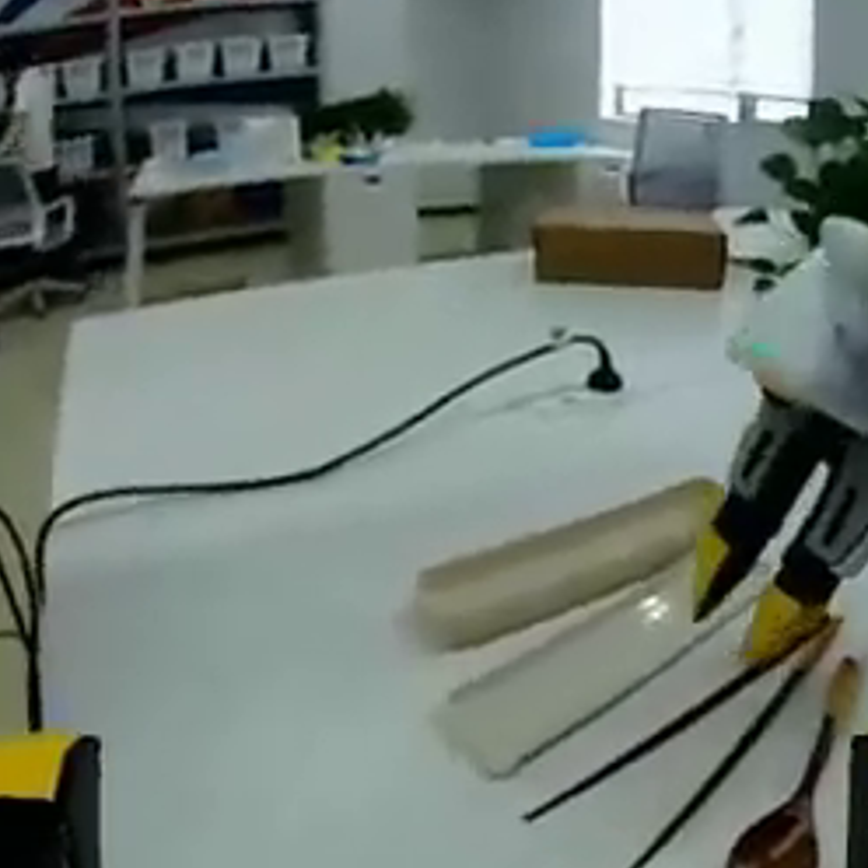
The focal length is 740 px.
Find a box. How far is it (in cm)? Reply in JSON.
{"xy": [586, 243], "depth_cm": 112.0}
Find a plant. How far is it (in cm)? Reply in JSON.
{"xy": [355, 120], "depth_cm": 326.6}
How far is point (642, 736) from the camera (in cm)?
34.8
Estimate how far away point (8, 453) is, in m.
2.257
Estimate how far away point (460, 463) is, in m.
0.617
